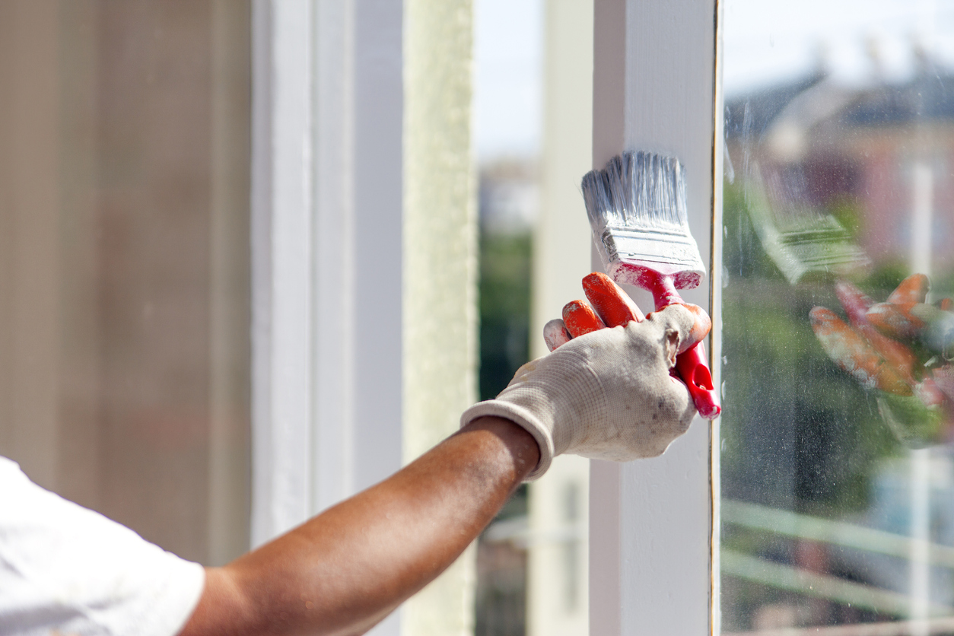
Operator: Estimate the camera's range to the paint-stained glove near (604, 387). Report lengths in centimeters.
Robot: 59.1 centimeters
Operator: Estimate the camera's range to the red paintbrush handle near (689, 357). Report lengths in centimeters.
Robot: 63.1 centimeters
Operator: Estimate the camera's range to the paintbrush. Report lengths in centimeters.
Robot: 64.8 centimeters
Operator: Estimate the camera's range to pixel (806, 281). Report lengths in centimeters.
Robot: 63.5 centimeters
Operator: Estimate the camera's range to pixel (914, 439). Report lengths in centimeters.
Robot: 57.8 centimeters
